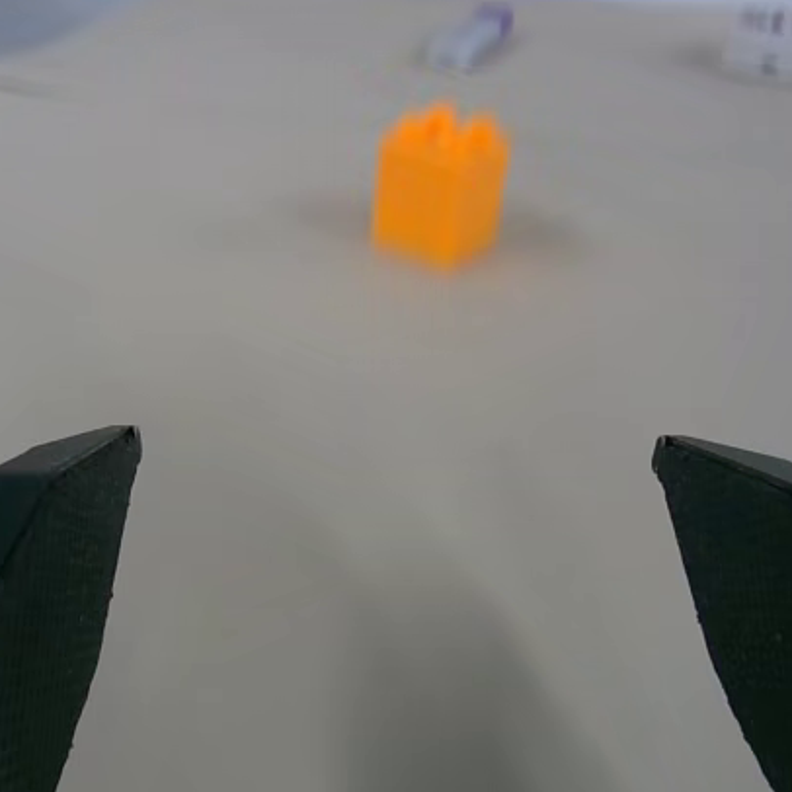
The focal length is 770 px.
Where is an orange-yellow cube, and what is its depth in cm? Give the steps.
Position in the image: (443, 182)
Edge pixels: (376, 175), (502, 196)
Span in pixels = √((502 − 376)² + (196 − 175)²) = 128 px
True span ≈ 4.1 cm
Distance = focal length × true span ÷ span in pixels = 770 × 4.1 ÷ 128 = 24.7 cm
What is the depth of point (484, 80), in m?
0.421
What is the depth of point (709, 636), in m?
0.094
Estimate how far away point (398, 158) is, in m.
0.237
